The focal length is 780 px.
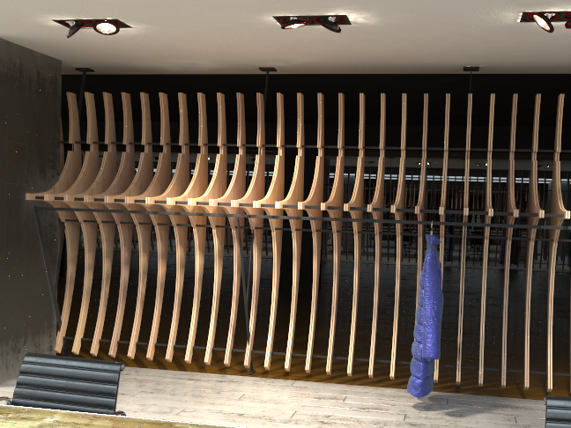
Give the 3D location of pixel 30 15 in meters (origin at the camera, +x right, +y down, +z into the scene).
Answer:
(-1.75, -1.36, 5.43)

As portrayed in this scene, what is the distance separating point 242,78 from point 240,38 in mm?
2786

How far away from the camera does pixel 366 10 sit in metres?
4.96

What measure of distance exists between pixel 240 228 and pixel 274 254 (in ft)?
1.99

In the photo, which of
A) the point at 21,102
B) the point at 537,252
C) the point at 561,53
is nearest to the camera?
the point at 561,53

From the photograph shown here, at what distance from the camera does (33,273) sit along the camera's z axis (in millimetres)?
6840

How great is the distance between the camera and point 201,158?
713cm

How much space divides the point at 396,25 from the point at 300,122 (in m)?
1.75

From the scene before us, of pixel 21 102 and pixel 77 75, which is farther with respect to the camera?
pixel 77 75

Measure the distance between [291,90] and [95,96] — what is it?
293 centimetres

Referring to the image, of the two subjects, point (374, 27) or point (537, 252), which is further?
point (537, 252)

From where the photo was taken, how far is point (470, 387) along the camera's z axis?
6.75 m

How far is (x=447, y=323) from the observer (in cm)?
1046

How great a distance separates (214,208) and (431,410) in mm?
2562

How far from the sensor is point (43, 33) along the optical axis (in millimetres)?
6044

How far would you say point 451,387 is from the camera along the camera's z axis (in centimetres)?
676

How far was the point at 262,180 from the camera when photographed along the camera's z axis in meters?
7.11

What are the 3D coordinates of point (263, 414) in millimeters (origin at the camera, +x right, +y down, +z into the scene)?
(-157, 1461, 5656)

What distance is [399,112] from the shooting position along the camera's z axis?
11.3 meters

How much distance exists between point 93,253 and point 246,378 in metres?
1.96

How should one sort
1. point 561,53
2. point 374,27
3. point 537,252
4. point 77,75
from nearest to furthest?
point 374,27, point 561,53, point 77,75, point 537,252

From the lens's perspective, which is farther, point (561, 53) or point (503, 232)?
point (503, 232)

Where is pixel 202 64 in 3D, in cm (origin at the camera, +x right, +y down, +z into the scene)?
(-76, -136, 717)
